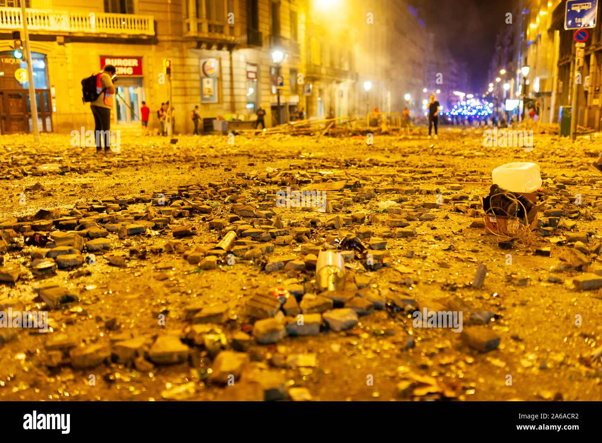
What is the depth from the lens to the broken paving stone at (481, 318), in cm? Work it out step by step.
Opposite edges: (469, 316), (493, 316)
True size across the line of sight ~ 15.3 cm
Size in the image = 493 - 469 = 24 px
Focal length ~ 500 px
Depth = focal length * true size / size in the image = 500 * 15.3 / 24 = 318.8 cm
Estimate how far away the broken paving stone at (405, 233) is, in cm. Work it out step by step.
Opposite edges: (395, 232), (416, 232)
True size across the line of sight ~ 22.0 cm
Size in the image = 416 - 395 = 21 px
Depth = focal length * true size / size in the image = 500 * 22.0 / 21 = 523.8 cm
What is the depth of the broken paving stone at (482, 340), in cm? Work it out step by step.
Opposite edges: (462, 331), (498, 347)
True size across the line of sight ~ 21.9 cm
Size in the image = sqrt((498 - 462)**2 + (347 - 331)**2) = 39 px
Depth = focal length * true size / size in the image = 500 * 21.9 / 39 = 280.8 cm
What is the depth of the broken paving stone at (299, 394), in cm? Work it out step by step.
Opposite edges: (289, 394), (310, 394)
True size across the line of sight ~ 10.3 cm
Size in the image = 310 - 289 = 21 px
Depth = focal length * true size / size in the image = 500 * 10.3 / 21 = 245.2 cm
